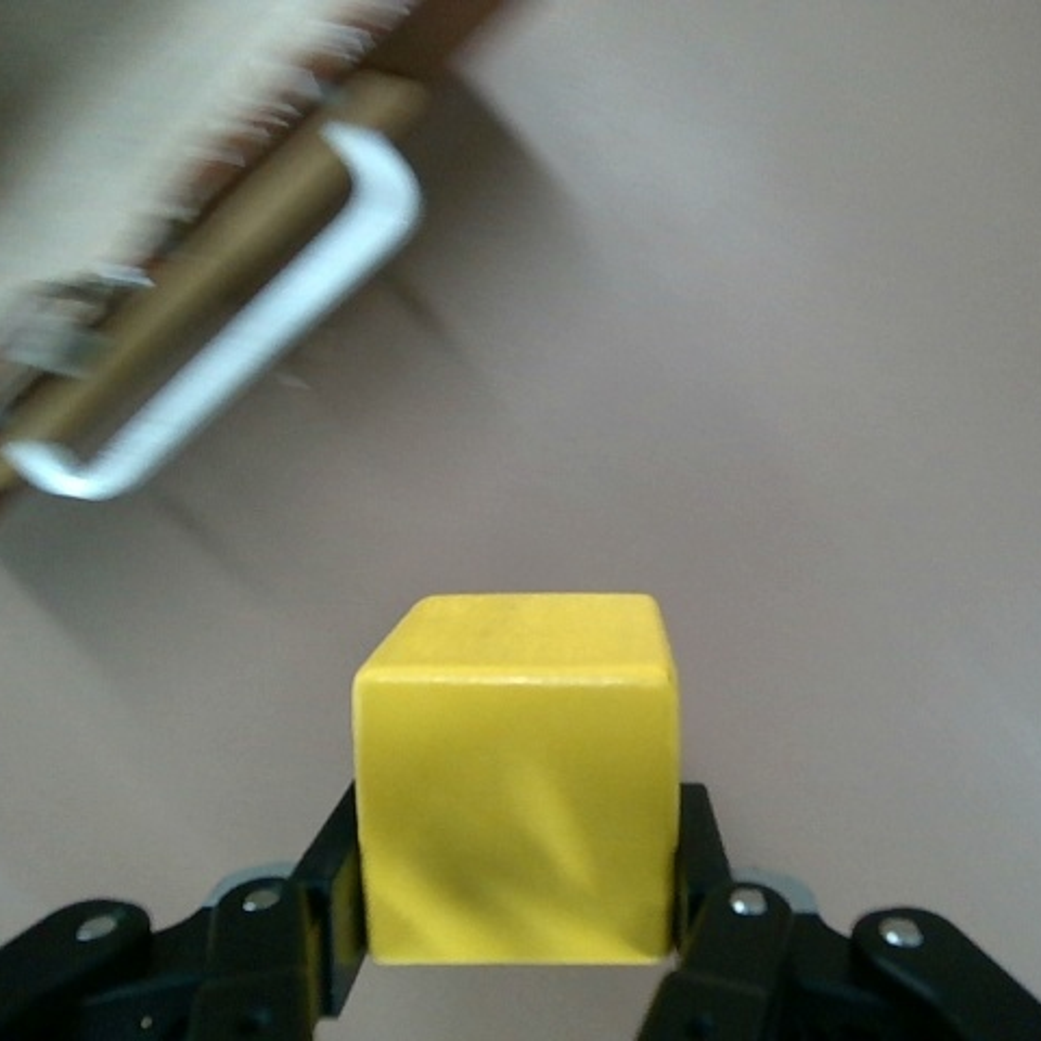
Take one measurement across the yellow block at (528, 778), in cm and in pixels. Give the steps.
Real size ≈ 5.1 cm
Endpoints: (356, 778), (679, 778)
Size in pixels = 679 − 356 = 323 px
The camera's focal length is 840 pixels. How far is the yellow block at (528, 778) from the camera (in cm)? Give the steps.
Distance = focal length × real size ÷ size in pixels = 840 × 5.1 ÷ 323 = 13.3 cm
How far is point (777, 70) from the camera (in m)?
0.414
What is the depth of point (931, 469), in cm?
43.7
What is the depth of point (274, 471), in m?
0.445
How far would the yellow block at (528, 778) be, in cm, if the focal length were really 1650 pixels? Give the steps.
Distance = focal length × real size ÷ size in pixels = 1650 × 5.1 ÷ 323 = 26.1 cm
